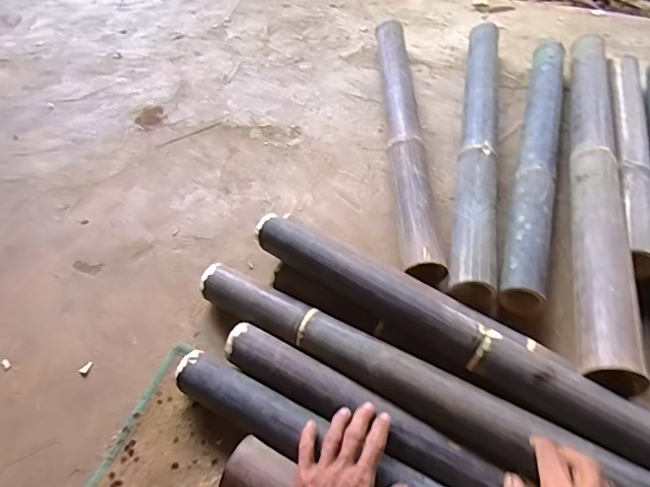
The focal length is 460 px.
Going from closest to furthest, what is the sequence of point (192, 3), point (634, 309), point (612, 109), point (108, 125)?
point (634, 309)
point (612, 109)
point (108, 125)
point (192, 3)

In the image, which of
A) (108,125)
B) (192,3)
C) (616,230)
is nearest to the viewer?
(616,230)

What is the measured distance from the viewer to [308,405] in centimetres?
59.3

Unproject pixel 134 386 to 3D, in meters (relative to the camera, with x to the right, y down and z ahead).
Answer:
(-0.276, 0.208, 0.662)

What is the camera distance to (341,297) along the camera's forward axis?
0.67 m

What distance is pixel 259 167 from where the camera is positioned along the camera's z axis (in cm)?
93.1

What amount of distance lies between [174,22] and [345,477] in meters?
1.26

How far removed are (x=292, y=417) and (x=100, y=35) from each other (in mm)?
1148

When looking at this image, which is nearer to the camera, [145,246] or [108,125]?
[145,246]

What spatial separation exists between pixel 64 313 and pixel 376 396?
509 millimetres

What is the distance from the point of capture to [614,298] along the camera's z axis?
0.60 m

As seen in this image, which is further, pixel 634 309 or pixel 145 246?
pixel 145 246

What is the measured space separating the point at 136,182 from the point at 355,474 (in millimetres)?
694

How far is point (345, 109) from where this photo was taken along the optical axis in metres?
1.05

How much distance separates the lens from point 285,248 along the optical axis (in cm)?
68.4

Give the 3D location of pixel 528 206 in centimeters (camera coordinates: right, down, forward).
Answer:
(34.5, -6.3, 77.3)

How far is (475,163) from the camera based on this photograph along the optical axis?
2.714ft

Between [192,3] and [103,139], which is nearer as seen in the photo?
[103,139]

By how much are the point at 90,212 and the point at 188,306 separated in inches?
11.81

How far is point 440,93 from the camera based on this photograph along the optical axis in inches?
42.66

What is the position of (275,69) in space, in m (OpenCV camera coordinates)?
(-0.124, -0.435, 1.138)

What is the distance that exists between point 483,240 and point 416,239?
104 mm

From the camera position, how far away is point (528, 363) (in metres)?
0.56
